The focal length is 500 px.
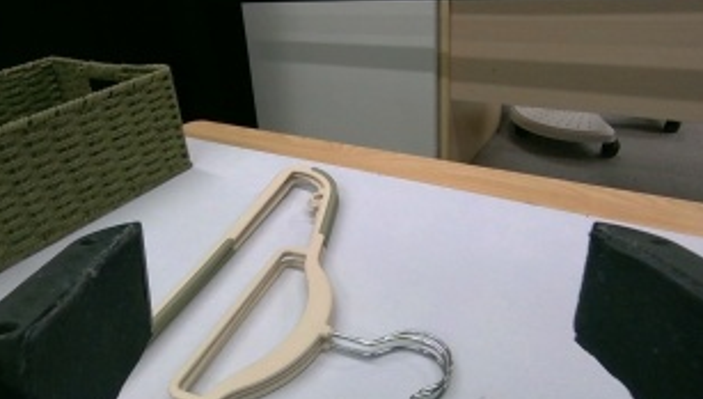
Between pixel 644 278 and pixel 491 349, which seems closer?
pixel 644 278

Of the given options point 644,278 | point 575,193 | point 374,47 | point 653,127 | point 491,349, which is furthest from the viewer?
point 653,127

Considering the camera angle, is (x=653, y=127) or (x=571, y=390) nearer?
(x=571, y=390)

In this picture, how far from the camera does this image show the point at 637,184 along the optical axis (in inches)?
65.32

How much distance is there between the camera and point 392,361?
30.8 centimetres

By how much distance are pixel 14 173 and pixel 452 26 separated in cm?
132.5

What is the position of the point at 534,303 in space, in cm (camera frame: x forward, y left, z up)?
(34.3, -12.3, -7.1)

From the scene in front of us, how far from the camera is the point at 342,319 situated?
343 mm

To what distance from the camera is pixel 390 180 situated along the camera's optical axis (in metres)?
0.517

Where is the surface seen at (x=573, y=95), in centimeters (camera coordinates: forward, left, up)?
(141.0, -60.5, 28.4)

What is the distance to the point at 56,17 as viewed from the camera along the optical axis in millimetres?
1038

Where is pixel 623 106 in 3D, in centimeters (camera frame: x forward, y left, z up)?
(135.4, -71.0, 24.2)

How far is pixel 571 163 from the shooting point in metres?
1.823

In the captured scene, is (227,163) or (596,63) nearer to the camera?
(227,163)

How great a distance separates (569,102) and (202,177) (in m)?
1.179

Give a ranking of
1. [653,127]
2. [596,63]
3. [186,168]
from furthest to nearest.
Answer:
1. [653,127]
2. [596,63]
3. [186,168]

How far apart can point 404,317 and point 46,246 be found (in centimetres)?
34.7

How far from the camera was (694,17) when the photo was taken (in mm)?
1197

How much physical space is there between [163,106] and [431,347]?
15.38 inches

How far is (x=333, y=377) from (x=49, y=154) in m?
0.337

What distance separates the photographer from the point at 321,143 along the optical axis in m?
0.658

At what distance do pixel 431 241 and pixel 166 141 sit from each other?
320 mm

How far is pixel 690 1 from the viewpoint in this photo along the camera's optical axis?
118.9 centimetres
